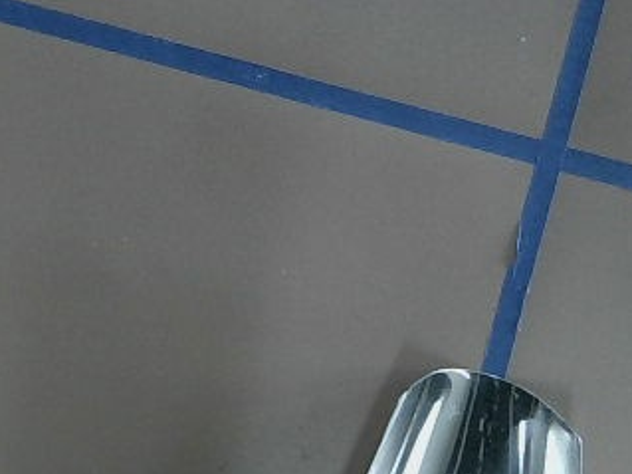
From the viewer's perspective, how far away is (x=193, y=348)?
35.7 cm

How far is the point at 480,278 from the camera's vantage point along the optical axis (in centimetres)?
35.8

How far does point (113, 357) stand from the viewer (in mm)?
357

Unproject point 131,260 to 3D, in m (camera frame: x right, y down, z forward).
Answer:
(-0.072, 0.009, 0.358)

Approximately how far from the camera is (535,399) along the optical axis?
347 millimetres

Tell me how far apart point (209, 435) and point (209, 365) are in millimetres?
27

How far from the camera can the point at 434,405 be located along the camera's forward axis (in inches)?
13.57

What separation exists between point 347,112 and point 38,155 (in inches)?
4.79

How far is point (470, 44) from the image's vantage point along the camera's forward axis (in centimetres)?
36.1

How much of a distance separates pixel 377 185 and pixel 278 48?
0.218ft

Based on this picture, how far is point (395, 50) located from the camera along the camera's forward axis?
36.1 centimetres

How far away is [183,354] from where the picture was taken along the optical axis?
1.171 feet

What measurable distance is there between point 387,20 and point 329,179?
0.067 m

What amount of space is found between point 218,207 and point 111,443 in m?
0.100

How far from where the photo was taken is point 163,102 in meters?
0.360

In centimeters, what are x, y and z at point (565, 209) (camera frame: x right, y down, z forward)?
(9.8, -1.1, 36.0)

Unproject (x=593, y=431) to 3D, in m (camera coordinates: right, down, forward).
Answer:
(0.109, 0.076, 0.357)
